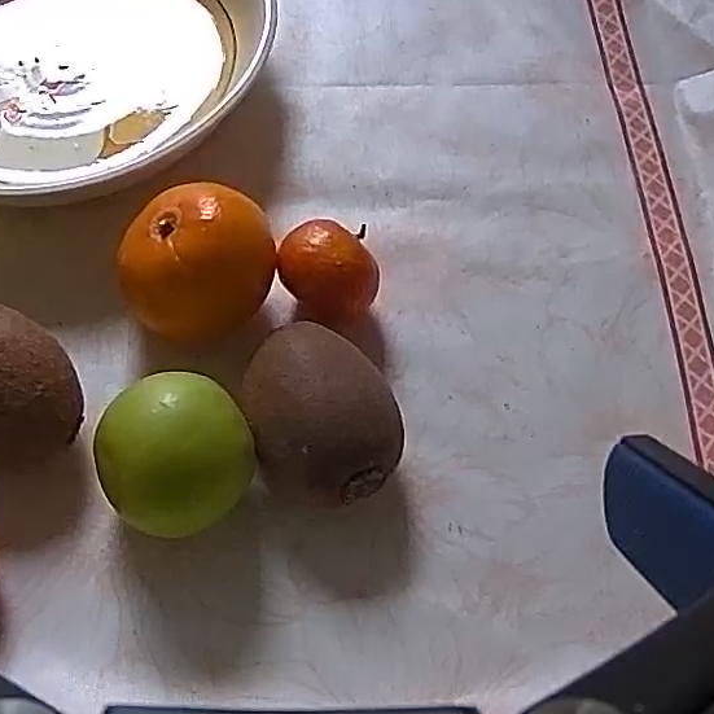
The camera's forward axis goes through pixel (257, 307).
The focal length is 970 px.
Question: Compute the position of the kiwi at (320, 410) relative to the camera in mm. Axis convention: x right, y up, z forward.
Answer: 12, -63, 310

